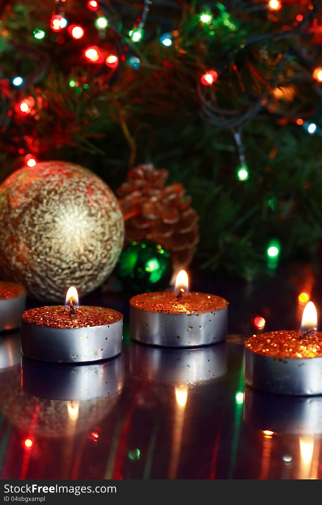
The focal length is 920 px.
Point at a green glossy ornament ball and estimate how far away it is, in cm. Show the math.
Location: (144, 267)
Endpoints: (118, 262), (172, 272)
Size in the image = √((172 - 118)² + (272 - 262)²) = 55 px
True size ≈ 2.6 cm
Distance = focal length × true size / size in the image = 920 × 2.6 / 55 = 43.5 cm
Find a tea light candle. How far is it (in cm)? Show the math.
Location: (71, 332)
Endpoints: (21, 332), (121, 332)
Size in the image = 121 - 21 = 100 px
True size ≈ 3.7 cm
Distance = focal length × true size / size in the image = 920 × 3.7 / 100 = 34.0 cm
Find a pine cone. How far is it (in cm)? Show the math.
Location: (159, 213)
Endpoints: (128, 172), (191, 258)
Size in the image = √((191 - 128)² + (258 - 172)²) = 107 px
True size ≈ 5.5 cm
Distance = focal length × true size / size in the image = 920 × 5.5 / 107 = 47.3 cm
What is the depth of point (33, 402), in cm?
31.0
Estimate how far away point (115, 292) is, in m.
0.450
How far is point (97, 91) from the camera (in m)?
0.446
